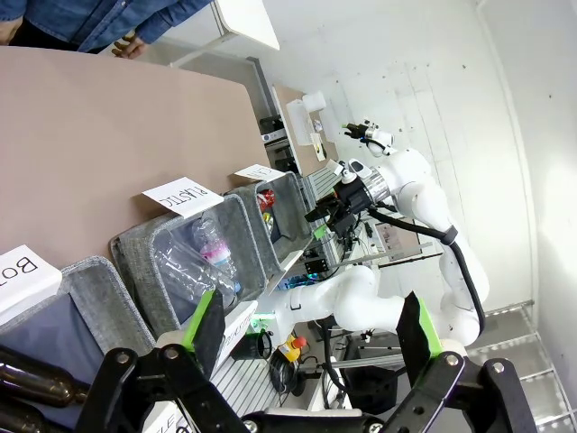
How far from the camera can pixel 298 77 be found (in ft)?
10.130

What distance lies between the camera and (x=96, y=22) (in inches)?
19.07

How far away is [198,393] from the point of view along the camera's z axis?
84 mm

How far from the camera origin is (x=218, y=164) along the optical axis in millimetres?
808

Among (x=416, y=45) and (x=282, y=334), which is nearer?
(x=282, y=334)

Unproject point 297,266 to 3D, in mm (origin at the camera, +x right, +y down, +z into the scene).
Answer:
(68, 324, 2332)

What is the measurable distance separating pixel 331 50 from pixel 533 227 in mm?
2808

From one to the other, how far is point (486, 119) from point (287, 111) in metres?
2.106

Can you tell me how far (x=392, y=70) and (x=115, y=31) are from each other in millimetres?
2839

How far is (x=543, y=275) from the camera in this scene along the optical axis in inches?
108.52

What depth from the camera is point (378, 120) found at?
9.881 ft

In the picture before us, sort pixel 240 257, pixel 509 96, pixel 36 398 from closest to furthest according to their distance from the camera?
pixel 36 398 < pixel 240 257 < pixel 509 96

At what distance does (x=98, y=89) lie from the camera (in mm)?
490

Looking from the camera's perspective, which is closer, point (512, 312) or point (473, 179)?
point (473, 179)

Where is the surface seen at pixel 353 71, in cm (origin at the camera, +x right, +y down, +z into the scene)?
(63.4, -145.1, 291.0)

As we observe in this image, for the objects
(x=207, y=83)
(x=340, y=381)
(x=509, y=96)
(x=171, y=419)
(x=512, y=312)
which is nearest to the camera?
(x=171, y=419)

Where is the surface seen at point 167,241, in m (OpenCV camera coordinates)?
(-0.216, 0.035, 0.555)

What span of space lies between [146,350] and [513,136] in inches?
136.12

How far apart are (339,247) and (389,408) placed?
4.608 ft

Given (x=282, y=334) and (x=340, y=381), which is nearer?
(x=282, y=334)

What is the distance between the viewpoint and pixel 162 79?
664 millimetres

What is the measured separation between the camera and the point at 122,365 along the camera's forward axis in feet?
0.303

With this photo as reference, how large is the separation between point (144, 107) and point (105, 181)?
0.667ft
